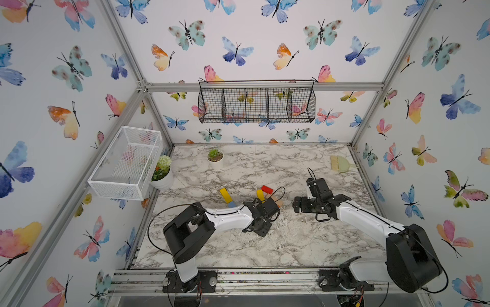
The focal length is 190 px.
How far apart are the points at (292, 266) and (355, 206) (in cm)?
40.3
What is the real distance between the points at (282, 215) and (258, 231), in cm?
18.8
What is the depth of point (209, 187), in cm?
103.3
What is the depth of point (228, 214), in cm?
54.8
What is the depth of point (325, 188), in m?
0.70
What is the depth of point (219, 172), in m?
1.10
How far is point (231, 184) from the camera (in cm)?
104.7
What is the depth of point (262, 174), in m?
1.09
